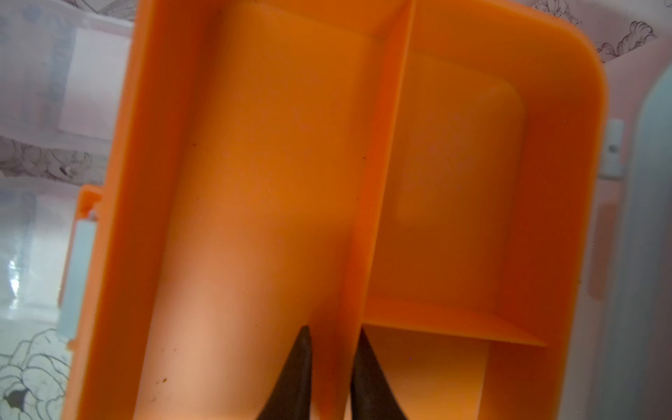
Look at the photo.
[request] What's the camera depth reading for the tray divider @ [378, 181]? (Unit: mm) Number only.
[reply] 89
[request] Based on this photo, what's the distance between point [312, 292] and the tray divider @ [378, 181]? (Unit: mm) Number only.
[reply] 53
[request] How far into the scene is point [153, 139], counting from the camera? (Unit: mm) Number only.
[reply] 77
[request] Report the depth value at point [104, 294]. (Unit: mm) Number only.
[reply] 67
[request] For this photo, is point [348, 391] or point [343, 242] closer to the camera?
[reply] point [348, 391]
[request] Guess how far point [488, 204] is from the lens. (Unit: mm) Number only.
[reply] 115
